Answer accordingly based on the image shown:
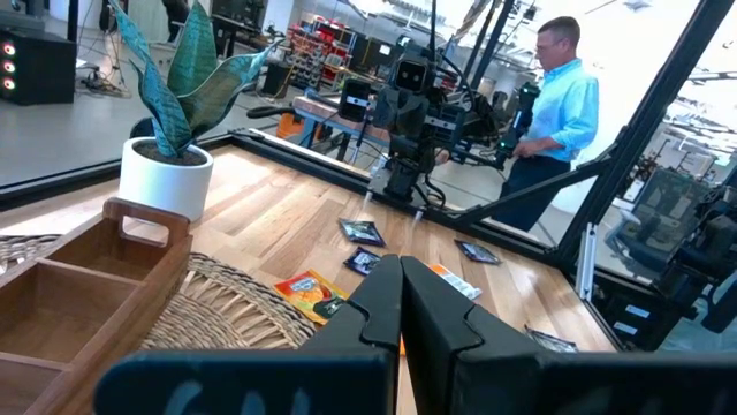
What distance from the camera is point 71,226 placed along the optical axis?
365 millimetres

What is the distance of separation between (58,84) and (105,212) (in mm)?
3301

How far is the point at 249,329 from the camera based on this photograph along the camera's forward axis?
0.31 metres

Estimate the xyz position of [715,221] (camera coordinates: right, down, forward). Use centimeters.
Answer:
(59.4, 1.9, 63.6)

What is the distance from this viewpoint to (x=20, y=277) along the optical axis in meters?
0.23

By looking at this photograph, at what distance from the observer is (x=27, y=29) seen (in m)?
2.56

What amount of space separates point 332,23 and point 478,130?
335.9 centimetres

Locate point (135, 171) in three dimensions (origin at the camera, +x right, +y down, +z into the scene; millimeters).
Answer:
(-251, -42, 395)

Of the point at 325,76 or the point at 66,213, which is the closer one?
the point at 66,213

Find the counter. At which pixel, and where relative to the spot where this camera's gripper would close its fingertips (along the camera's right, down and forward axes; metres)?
(276, 225), offset (-0.137, 0.000, 0.395)

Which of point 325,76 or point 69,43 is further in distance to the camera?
point 325,76

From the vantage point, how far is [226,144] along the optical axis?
76.0 centimetres

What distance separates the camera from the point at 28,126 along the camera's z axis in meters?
2.35

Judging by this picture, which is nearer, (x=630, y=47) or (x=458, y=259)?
(x=458, y=259)

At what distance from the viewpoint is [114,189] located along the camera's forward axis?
45.2cm

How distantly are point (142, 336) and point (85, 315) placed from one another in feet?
0.14

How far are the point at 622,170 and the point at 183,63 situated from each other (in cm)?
69.0

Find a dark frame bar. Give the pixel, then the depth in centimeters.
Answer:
[645,127], 61.7 centimeters

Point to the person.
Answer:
(556, 115)

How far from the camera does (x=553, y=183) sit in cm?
71.0
